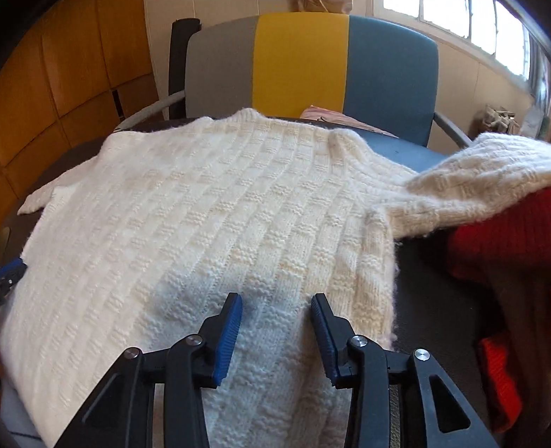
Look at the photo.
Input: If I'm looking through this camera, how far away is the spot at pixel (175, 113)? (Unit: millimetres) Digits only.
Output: 977
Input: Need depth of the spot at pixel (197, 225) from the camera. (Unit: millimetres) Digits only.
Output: 159
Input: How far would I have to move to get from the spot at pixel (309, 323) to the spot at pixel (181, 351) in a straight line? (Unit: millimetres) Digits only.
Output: 67
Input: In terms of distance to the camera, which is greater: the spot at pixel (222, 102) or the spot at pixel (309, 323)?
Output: spot at pixel (222, 102)
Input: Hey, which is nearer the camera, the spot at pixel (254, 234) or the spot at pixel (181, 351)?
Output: spot at pixel (181, 351)
